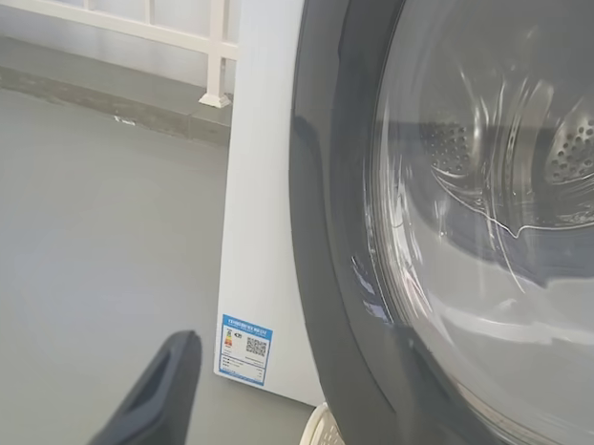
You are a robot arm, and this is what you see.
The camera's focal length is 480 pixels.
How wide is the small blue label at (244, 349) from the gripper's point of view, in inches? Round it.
That'd be about 3 in.
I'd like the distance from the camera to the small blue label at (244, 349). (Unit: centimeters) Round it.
Around 61 cm.
